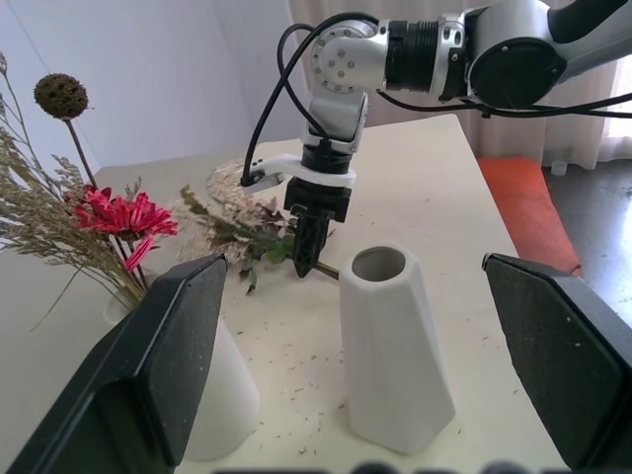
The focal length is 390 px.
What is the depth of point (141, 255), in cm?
22.5
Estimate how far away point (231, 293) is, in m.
0.44
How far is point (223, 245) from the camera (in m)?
0.46
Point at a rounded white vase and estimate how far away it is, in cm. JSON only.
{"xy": [400, 400], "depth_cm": 23.5}
